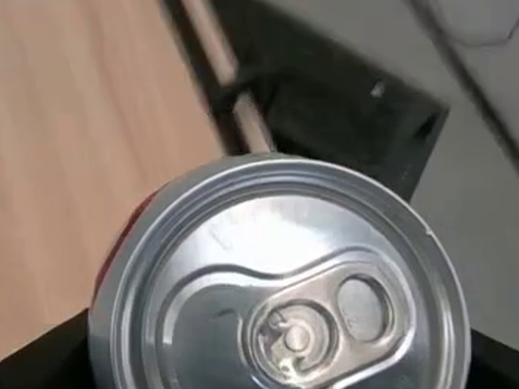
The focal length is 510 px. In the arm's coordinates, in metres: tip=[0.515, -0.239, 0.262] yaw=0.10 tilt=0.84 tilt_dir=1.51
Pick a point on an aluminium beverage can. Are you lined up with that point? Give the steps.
Aluminium beverage can: at (278, 337)
Where the gripper would land if it went straight down: (260, 332)
Offset right in the picture ≈ -0.006 m (measured parallel to the ground, though from here the point appears right of the landing spot)
Offset up in the picture ≈ -0.009 m
Picture right, in the arm's axes = (cos(yaw), sin(yaw)) = (cos(0.10), sin(0.10)) = (0.995, 0.100)
Picture up, in the arm's axes = (-sin(yaw), cos(yaw)) = (-0.100, 0.995)
Move = offset right × picture right + offset up × picture up = -0.006 × (0.995, 0.100) + (-0.009) × (-0.100, 0.995) = (-0.005, -0.010) m
Goal = tip + move = (0.515, -0.239) + (-0.005, -0.010) = (0.510, -0.249) m
Distance to move = √((-0.005)² + (-0.010)²) = 0.011 m
Lined up (within 0.02 m)? 0.011 < 0.02, so yes
